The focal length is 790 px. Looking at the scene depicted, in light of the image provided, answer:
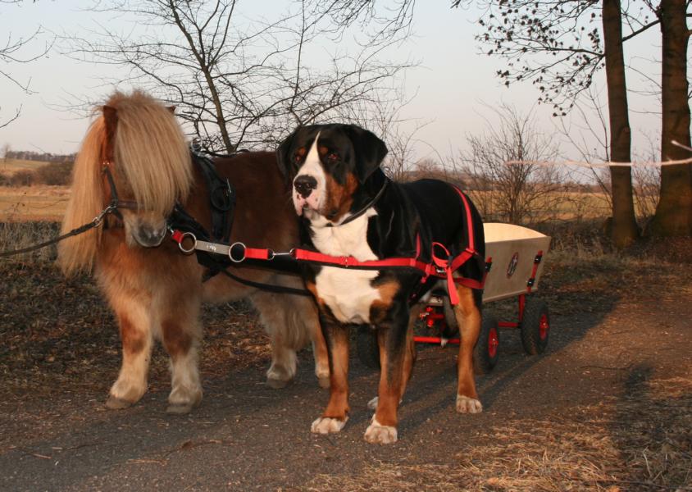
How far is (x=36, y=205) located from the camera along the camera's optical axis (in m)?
16.7

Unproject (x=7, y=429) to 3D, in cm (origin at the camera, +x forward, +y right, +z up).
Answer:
(453, -195, -106)

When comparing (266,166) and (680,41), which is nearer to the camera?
(266,166)

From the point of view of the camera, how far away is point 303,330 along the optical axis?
5934 mm

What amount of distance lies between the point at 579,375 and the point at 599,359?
72cm

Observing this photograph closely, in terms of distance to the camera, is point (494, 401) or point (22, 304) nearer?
point (494, 401)

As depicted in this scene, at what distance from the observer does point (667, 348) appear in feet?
23.3

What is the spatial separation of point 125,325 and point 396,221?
1.82 metres

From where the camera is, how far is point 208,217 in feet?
16.8

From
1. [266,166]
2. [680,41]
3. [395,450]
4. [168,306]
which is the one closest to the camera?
[395,450]

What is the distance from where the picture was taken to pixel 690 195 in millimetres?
14648

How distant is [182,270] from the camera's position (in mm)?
4883

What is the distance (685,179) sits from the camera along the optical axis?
14711 mm

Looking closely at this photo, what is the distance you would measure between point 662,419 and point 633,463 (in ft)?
3.03

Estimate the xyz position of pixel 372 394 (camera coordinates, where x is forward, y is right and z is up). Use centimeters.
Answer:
(545, 18, -103)

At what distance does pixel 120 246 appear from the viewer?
15.5 ft

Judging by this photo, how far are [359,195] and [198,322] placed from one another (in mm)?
1573

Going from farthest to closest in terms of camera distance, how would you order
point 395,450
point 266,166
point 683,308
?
point 683,308 → point 266,166 → point 395,450

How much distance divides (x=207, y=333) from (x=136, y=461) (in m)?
3.49

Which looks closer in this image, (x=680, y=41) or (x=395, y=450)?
(x=395, y=450)

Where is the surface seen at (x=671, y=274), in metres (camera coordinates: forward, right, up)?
(11.99, 4.96, -0.43)

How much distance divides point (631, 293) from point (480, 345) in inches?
212

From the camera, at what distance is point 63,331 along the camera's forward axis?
23.3 feet
